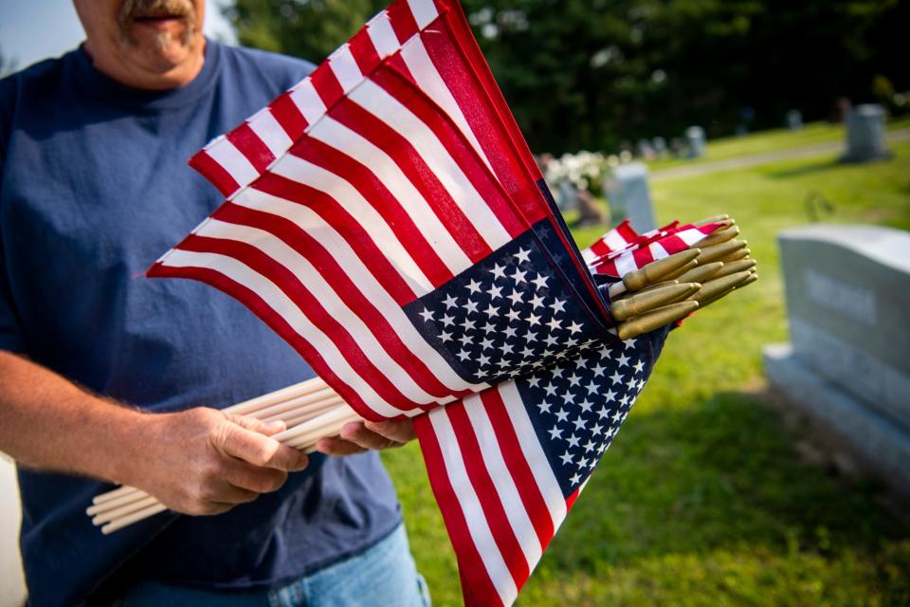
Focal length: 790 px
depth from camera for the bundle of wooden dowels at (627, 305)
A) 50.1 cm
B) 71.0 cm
B
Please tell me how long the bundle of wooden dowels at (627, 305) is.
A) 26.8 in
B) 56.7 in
A
